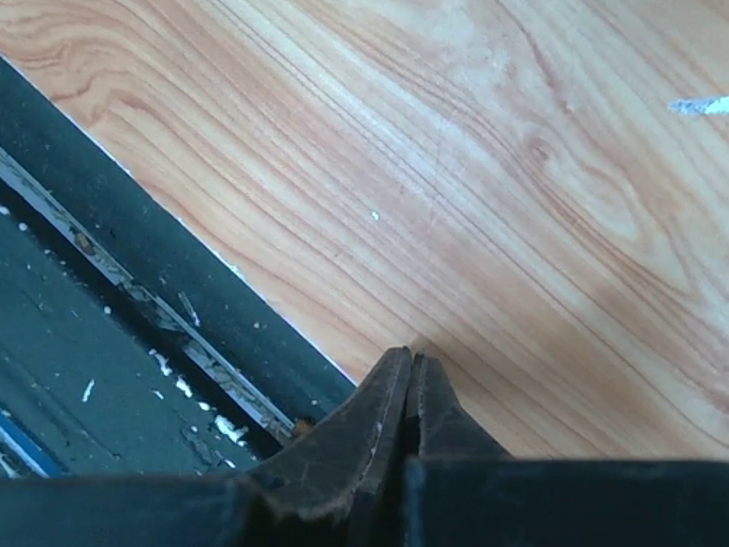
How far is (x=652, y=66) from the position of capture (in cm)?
11.8

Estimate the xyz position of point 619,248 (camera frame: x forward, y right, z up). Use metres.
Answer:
(0.127, 0.054, 0.005)

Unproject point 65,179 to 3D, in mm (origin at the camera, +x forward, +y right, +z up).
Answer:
(200, -89, 28)

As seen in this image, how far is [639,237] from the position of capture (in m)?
0.125

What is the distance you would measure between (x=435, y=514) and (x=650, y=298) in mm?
110

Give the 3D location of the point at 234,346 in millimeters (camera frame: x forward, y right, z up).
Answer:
(185, -37, -21)

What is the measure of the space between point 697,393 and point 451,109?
0.268 ft

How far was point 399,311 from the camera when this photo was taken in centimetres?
15.1

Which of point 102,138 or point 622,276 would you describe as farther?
point 102,138

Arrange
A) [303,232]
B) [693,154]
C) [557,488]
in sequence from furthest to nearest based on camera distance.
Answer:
[303,232], [693,154], [557,488]

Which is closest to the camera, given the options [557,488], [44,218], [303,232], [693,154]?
[557,488]

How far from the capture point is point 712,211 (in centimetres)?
11.8

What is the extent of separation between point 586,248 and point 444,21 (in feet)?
0.190

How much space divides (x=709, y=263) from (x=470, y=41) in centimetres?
6.9

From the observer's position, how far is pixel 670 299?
12.4 centimetres

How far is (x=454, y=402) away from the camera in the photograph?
0.351ft

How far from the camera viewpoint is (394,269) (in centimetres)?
14.9

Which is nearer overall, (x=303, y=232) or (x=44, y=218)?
(x=303, y=232)

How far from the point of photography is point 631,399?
0.131 metres

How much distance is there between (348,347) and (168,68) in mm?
84

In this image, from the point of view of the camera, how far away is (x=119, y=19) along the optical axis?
0.558 feet

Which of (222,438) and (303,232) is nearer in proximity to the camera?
(303,232)

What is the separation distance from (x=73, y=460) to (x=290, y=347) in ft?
0.292
